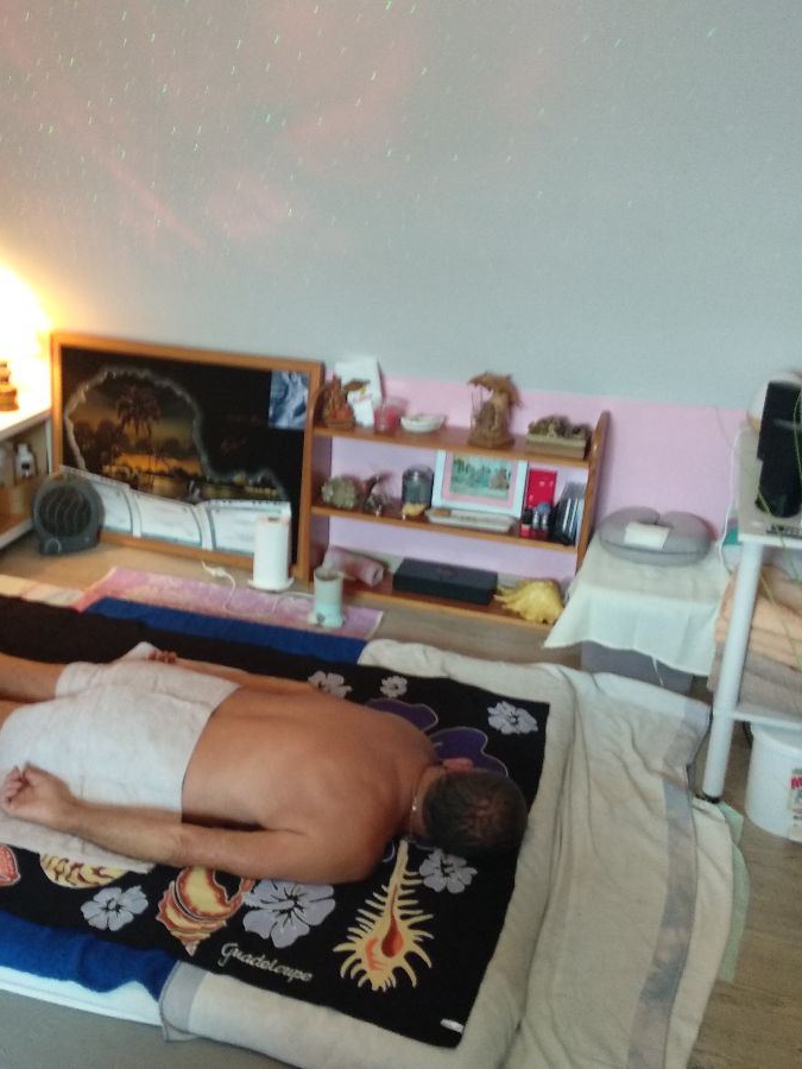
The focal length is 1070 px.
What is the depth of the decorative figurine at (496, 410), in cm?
315.8
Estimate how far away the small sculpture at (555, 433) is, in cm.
300.6
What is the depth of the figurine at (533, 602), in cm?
319.0
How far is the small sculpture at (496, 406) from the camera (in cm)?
315.8
